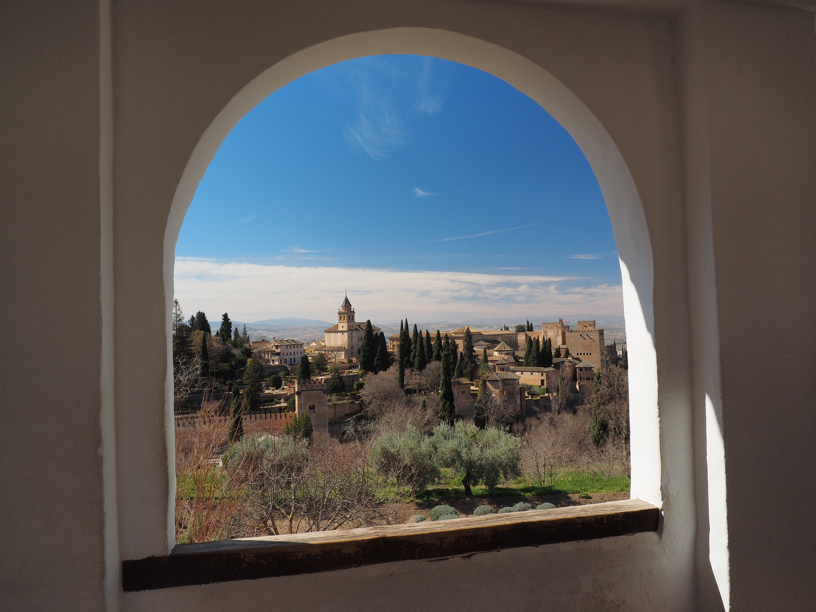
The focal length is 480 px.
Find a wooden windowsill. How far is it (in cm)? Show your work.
Location: (383, 544)
Edges: (122, 573), (656, 515)
Apparent size = sqrt((656 - 122)^2 + (573 - 515)^2) = 537 px
Actual size ≈ 142.1 cm
Depth = focal length * actual size / apparent size = 480 * 142.1 / 537 = 127.0 cm
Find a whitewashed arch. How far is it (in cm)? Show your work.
Location: (564, 113)
Edges: (258, 77), (649, 301)
Apparent size = sqrt((649 - 258)^2 + (301 - 77)^2) = 451 px
Actual size ≈ 124.5 cm
Depth = focal length * actual size / apparent size = 480 * 124.5 / 451 = 132.5 cm
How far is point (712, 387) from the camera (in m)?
1.308
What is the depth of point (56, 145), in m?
1.237
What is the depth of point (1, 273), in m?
1.226
